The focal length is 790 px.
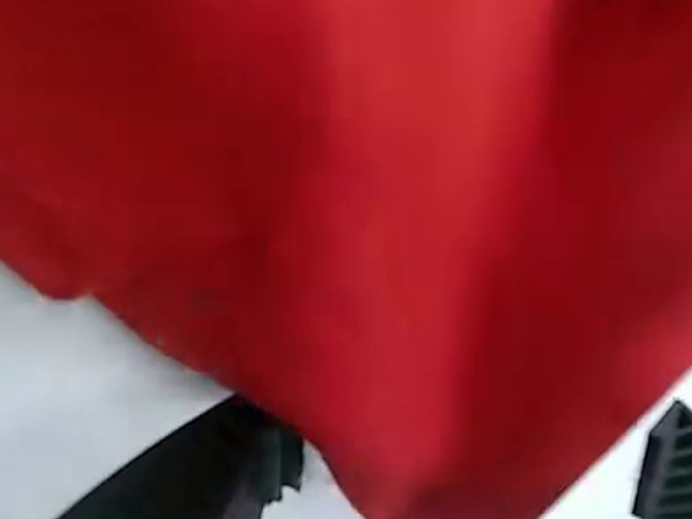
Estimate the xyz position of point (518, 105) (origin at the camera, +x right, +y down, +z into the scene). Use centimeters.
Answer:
(2.3, -2.0, 10.6)

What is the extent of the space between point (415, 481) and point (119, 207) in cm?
5.7

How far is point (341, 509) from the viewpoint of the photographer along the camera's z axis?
0.13 metres

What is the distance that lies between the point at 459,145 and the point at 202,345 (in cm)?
4.6

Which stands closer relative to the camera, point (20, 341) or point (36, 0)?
point (36, 0)

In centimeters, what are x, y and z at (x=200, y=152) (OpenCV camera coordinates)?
(-1.9, -1.4, 10.7)

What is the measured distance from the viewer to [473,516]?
109mm

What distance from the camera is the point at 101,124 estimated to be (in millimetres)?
108

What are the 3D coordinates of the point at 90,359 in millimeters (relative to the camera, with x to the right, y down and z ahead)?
(-40, 16, 124)

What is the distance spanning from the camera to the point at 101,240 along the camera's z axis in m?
0.11

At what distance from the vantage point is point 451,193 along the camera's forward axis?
10.5 cm

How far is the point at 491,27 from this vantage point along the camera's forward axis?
0.10 m

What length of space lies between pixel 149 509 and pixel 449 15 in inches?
2.86

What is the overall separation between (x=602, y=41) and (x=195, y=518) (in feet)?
0.26

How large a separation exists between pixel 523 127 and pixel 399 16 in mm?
22

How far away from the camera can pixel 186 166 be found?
10.8 cm

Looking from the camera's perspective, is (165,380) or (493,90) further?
(165,380)

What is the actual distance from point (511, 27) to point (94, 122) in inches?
2.23

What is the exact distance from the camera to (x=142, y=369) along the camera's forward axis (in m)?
0.12

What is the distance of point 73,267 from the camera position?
116 mm
